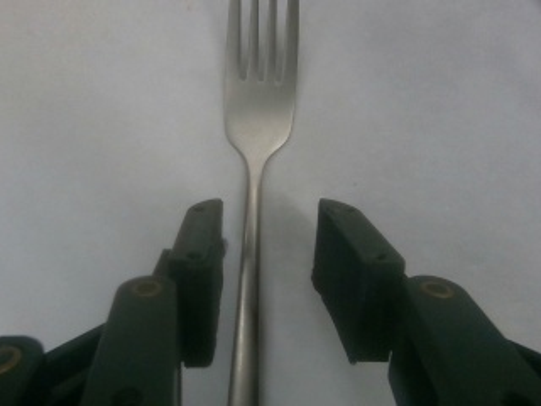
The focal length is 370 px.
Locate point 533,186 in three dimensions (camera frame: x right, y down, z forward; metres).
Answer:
(0.087, -0.005, 0.130)

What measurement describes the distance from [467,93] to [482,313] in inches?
3.51

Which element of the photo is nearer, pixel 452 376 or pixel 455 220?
pixel 452 376

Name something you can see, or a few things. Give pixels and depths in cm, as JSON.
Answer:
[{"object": "metal fork", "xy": [259, 109], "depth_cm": 12.6}]

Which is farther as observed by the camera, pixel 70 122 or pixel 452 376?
pixel 70 122

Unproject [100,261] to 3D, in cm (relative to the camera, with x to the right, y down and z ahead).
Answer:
(-6.1, 2.1, 12.6)

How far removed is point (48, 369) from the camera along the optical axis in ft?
0.182

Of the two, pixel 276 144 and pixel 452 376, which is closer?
pixel 452 376

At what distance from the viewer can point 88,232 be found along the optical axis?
4.96 inches

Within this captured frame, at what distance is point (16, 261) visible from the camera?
0.412 feet

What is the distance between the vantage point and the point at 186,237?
3.16 inches

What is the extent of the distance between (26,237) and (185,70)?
0.273 feet

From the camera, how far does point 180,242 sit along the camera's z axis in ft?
0.257

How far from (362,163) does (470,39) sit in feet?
0.178

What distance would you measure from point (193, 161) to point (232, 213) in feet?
0.075

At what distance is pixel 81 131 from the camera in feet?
0.411

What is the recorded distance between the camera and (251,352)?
125 millimetres

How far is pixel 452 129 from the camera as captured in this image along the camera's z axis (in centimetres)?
12.9
